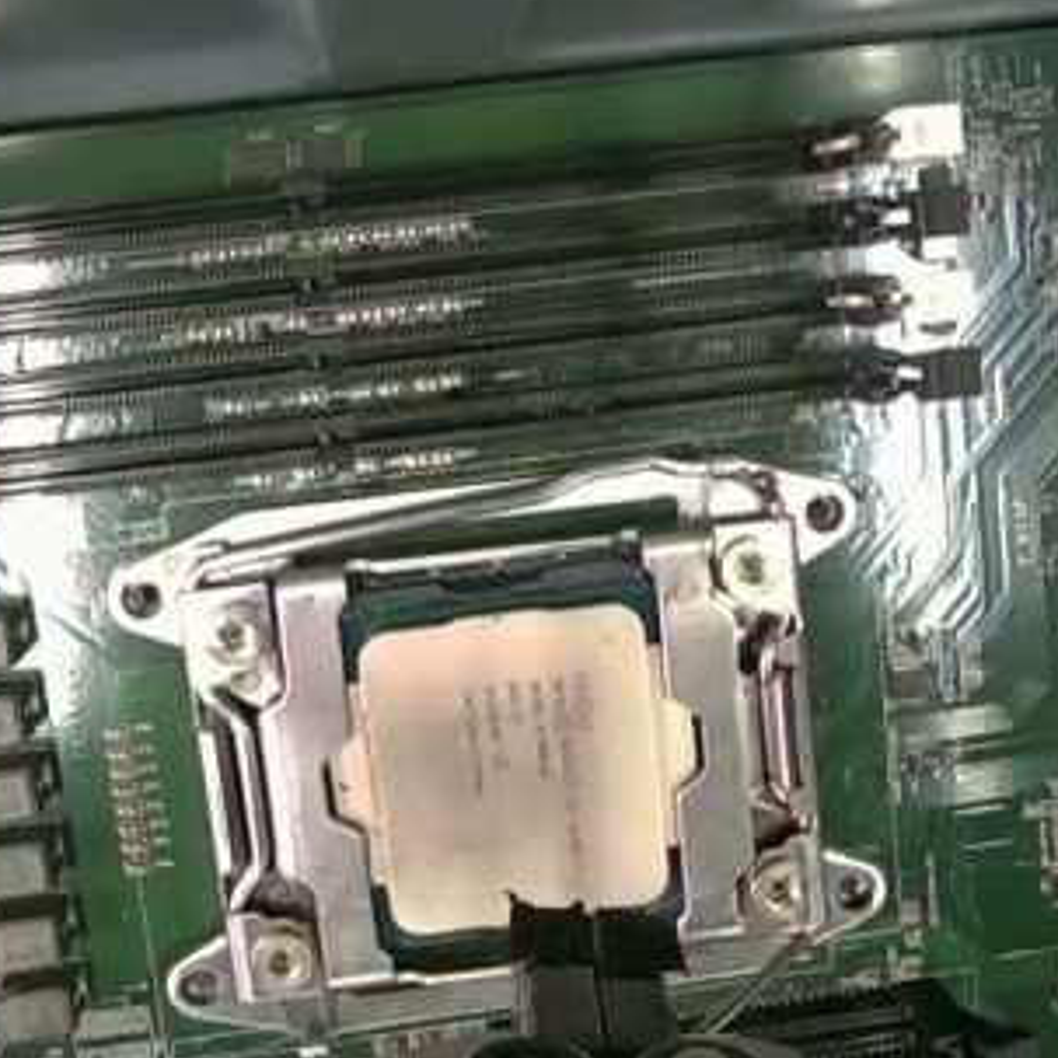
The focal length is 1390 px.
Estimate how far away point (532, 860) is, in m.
0.19
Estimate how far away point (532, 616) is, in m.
0.18
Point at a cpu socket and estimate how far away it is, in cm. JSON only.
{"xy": [483, 696], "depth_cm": 18.6}
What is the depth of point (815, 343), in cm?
19.0
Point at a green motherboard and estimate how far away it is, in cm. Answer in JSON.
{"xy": [1042, 288], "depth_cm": 19.4}
